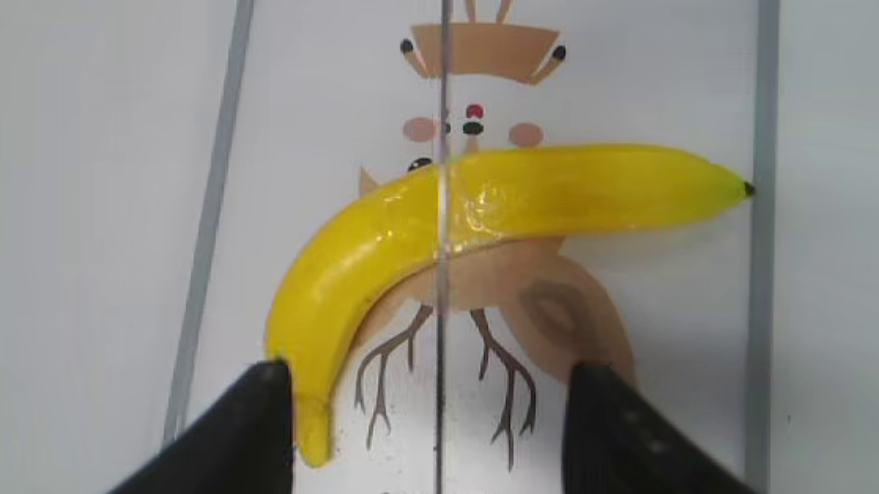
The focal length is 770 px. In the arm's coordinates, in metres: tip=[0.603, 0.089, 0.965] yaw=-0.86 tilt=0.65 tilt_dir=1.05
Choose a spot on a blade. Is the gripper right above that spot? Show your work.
Blade: at (445, 18)
Where the gripper would land: (535, 421)
Error right in the picture ≈ -0.032 m
Error up in the picture ≈ 0.164 m
Picture right, in the arm's axes = (cos(yaw), sin(yaw)) = (cos(-0.86), sin(-0.86)) = (0.652, -0.758)
Picture up, in the arm's axes = (-sin(yaw), cos(yaw)) = (0.758, 0.652)
Move = error right × picture right + error up × picture up = -0.032 × (0.652, -0.758) + 0.164 × (0.758, 0.652) = (0.103, 0.131) m
Target = tip + move = (0.603, 0.089) + (0.103, 0.131) = (0.706, 0.220) m
Distance to move = √(0.103² + 0.131²) = 0.167 m
Lined up (within 0.02 m)? 0.167 ≥ 0.02, so no
